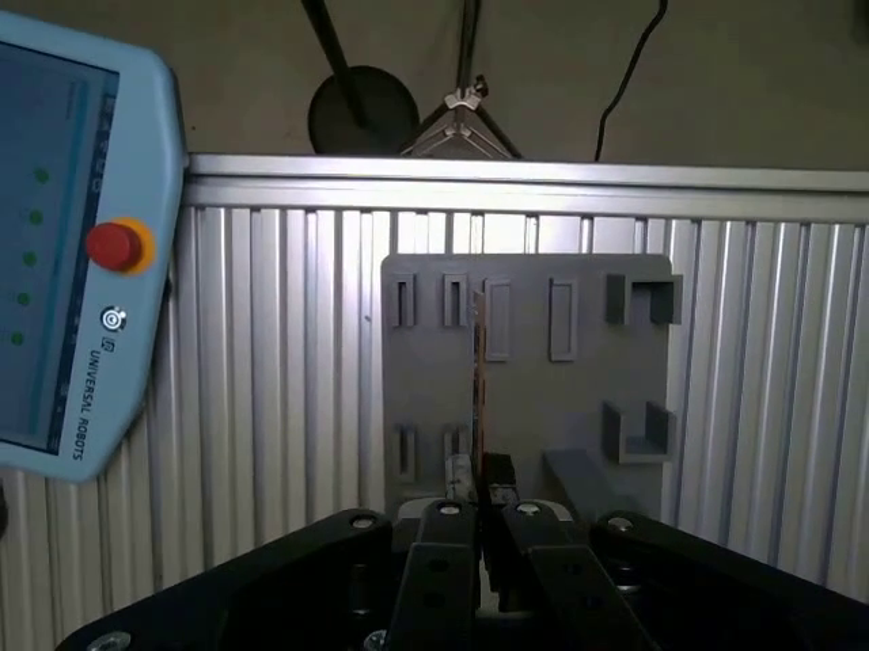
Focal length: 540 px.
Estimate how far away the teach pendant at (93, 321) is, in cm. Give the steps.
Physical span ≈ 29.1 cm
Edges: (93, 35), (93, 478)
Apparent span = 478 − 35 = 443 px
Depth = focal length × physical span ÷ apparent span = 540 × 29.1 ÷ 443 = 35.5 cm
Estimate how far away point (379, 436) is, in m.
0.40
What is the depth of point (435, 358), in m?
0.39
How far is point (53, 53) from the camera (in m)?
0.33
